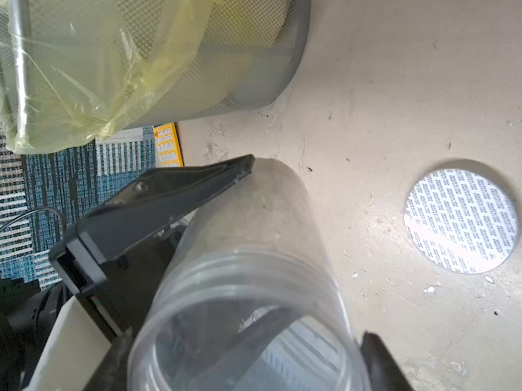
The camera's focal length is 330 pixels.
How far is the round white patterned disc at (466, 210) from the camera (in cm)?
28.0
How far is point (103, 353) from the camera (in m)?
0.149
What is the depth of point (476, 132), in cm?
26.3
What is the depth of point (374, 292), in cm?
35.6
